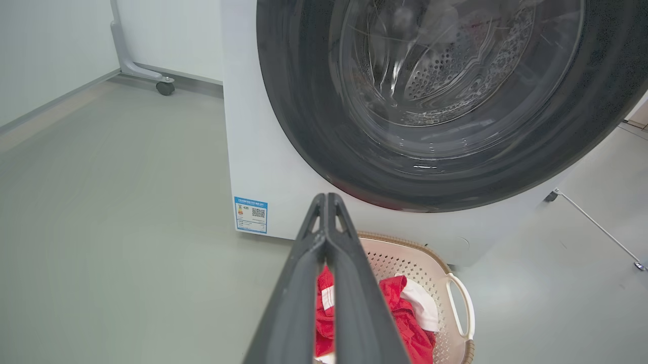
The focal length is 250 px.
Looking at the spot at (210,171) and the spot at (237,104), the camera sits closer to the spot at (237,104).
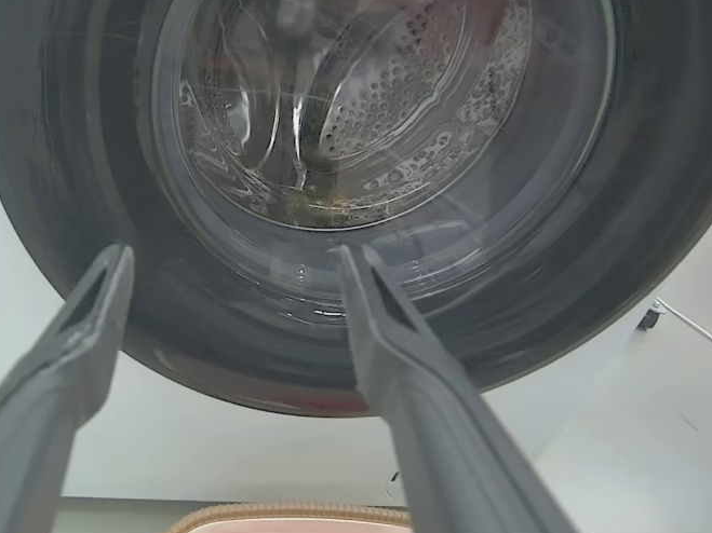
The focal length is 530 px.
Looking at the spot at (643,356) and the spot at (237,292), the camera sits closer to the spot at (237,292).
